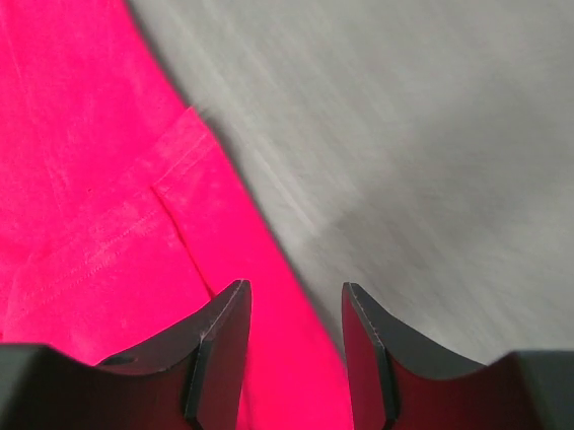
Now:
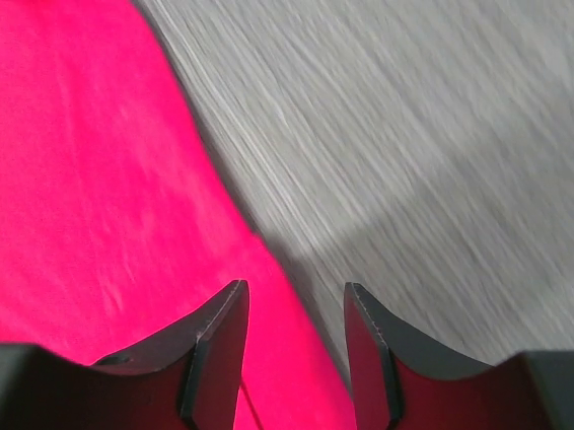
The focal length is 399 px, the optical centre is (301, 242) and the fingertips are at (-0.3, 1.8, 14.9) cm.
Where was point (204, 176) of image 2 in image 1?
[139, 58]
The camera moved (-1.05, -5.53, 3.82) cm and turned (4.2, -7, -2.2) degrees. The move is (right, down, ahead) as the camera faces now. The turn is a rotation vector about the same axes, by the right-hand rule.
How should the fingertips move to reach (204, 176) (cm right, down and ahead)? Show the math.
In image 1: (139, 58)
Lens distortion: small
Without the rotation = (139, 58) rotated by (-4.2, 7, 2.2) degrees = (203, 94)
Parallax in y = 94 - 176 = -82 px
Pixels from centre = 94 - 242 = -148 px
Depth = (focal length * move down - pixels from centre * move ahead) / parallax = (399 * (-5.53) - (-148) * 3.82) / (-82) = (-2206.47 - (-565.36)) / (-82) = -1641.11 / (-82) = 20.0 cm
Right of the camera = (x - centre x) * depth / focal length = (204 - 301) * 20.0 / 399 = -4.9 cm
Down from the camera = (y - centre y) * depth / focal length = (176 - 242) * 20.0 / 399 = -3.3 cm
Offset = (right, down, depth) - fingertips = (-4.9, -3.3, 20.0) - (-0.3, 1.8, 14.9) = (-4.6, -5.1, 5.1) cm
If I closed now, would that point be between the fingertips? no
